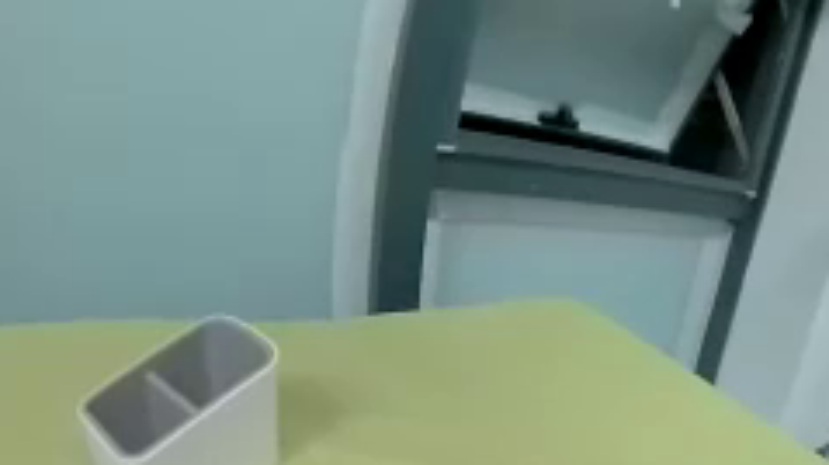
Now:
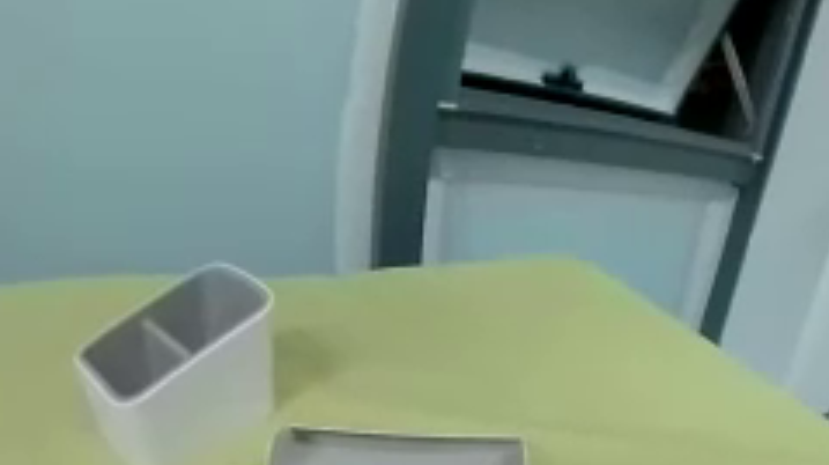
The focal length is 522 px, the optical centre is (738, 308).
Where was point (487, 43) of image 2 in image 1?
[484, 84]
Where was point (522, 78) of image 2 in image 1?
[519, 118]
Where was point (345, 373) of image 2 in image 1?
[350, 425]
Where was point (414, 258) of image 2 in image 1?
[412, 302]
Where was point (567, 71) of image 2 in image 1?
[563, 111]
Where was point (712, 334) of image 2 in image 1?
[708, 374]
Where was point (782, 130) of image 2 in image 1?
[775, 166]
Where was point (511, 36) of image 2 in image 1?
[508, 77]
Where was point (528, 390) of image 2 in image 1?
[533, 439]
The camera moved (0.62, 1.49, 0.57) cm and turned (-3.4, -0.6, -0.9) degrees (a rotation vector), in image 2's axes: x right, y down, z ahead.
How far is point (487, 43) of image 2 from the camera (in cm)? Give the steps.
Same point in image 1: (484, 84)
Lens distortion: too large to triangulate
Depth by eye ≈ 104.3 cm
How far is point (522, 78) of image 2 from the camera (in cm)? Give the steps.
Same point in image 1: (519, 118)
Lens distortion: too large to triangulate
Depth by eye ≈ 115.9 cm
